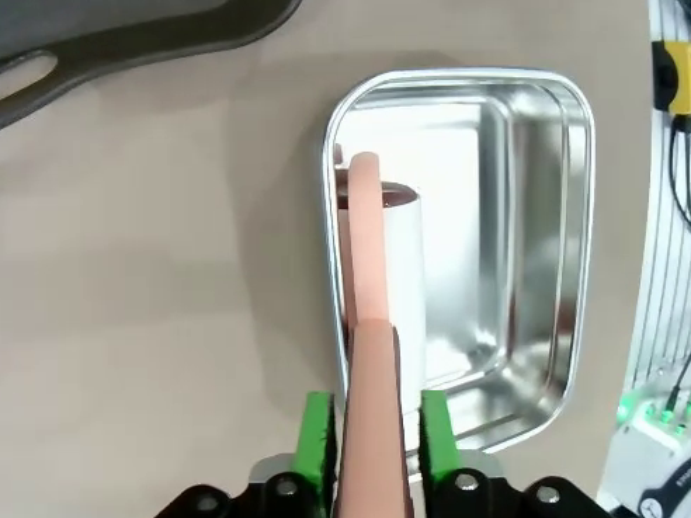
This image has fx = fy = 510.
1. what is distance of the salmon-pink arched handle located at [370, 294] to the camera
18.6 cm
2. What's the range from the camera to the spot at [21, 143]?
18.4 cm
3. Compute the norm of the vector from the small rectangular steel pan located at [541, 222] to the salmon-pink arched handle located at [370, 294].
11.8 cm
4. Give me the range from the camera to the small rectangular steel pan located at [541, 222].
25.2 cm
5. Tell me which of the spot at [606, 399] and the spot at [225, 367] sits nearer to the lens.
The spot at [225, 367]
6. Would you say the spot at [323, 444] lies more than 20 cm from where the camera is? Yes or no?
No
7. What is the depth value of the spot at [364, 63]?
22.4 cm
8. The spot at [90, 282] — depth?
21.1 cm
